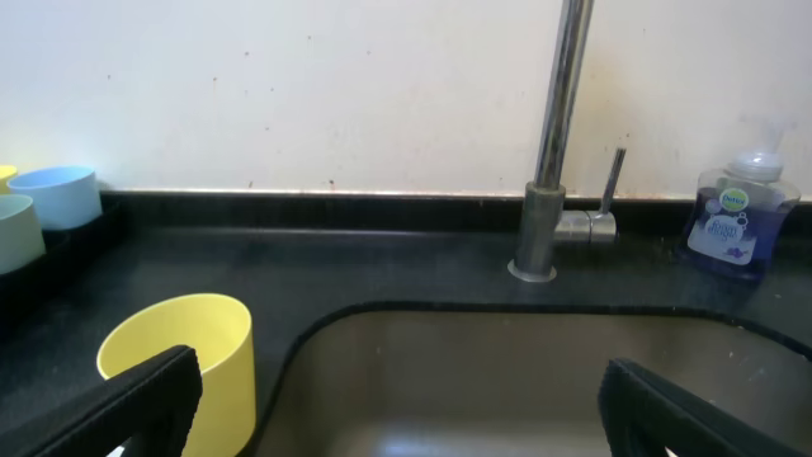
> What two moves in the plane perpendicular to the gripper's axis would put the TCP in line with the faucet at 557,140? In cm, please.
Right: 13.4 cm / down: 3.1 cm.
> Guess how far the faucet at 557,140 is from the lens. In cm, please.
37.7 cm.
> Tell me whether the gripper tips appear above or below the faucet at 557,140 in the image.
Below.
